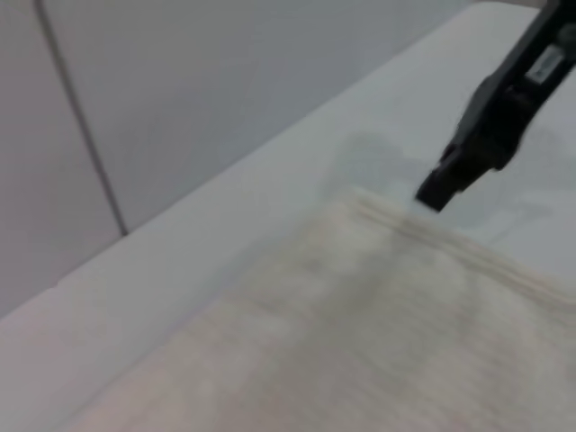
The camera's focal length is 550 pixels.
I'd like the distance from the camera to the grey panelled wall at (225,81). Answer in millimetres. 466 millimetres.
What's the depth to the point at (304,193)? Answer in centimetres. It's about 47.0 centimetres away.
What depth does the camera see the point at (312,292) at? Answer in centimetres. Roughly 38.2 centimetres from the viewpoint.
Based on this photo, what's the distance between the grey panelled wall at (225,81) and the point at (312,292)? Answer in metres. Roughly 0.200 metres in a straight line.
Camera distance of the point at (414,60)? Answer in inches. Estimated at 24.8 inches.
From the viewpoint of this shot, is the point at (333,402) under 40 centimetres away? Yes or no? yes
